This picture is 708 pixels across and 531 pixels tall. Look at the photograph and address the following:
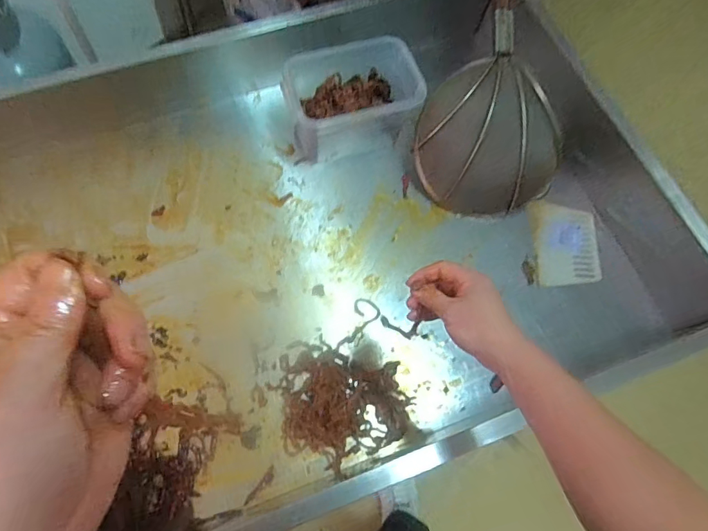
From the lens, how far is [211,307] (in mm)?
758

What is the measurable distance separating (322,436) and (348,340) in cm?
15.7

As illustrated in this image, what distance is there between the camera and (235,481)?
681mm

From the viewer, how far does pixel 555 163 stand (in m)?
0.82

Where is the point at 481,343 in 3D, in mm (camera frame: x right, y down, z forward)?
(123, 76, 462)

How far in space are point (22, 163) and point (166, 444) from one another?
53.5 centimetres

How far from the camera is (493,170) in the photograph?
0.80 meters

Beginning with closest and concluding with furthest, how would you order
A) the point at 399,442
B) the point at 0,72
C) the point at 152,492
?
the point at 152,492 → the point at 399,442 → the point at 0,72

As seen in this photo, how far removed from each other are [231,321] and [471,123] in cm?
51.5

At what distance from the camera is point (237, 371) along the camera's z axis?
0.73 meters

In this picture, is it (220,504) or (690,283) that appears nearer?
(220,504)

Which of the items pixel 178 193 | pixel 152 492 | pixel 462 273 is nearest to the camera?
pixel 462 273

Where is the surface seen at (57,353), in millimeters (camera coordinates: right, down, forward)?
(-114, 34, 167)

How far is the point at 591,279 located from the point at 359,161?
0.47 m

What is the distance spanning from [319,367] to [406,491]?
1.997 ft

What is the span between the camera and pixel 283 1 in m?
1.25

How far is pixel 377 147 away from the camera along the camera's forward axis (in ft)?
2.94

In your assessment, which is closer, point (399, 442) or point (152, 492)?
point (152, 492)

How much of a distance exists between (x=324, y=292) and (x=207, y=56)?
1.576 feet

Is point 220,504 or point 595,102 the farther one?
point 595,102

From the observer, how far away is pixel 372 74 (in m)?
0.86

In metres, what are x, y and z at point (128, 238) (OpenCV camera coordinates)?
(-0.395, -0.046, 0.774)

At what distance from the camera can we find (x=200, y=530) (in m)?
0.64
